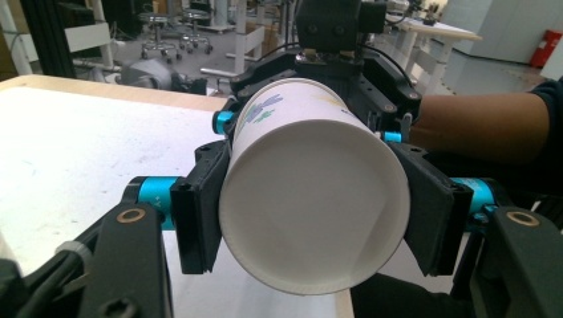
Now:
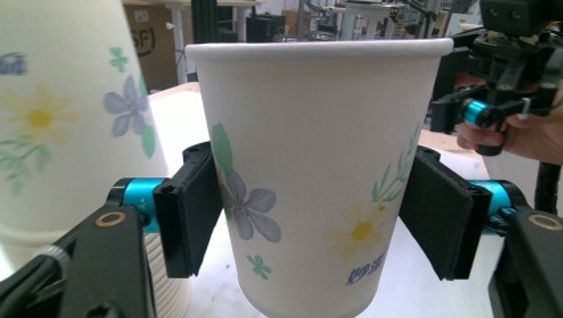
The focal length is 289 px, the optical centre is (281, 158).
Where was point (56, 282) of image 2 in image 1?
on the gripper
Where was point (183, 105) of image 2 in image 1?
[15, 103]
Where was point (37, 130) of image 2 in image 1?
out of view
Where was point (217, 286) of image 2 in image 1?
hidden
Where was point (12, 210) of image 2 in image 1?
out of view
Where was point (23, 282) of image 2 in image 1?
on the gripper
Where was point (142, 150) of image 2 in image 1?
out of view
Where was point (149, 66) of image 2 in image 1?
out of view
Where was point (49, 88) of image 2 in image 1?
out of view
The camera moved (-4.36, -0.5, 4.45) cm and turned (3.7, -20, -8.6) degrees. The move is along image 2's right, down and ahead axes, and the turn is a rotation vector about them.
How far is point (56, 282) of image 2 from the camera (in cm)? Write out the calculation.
In image 1: it moves with the camera, so can't triangulate
Depth by eye ≈ 5.8 cm
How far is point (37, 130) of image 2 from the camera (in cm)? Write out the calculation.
In image 1: out of view, so can't triangulate
Depth by eye ≈ 8.8 cm
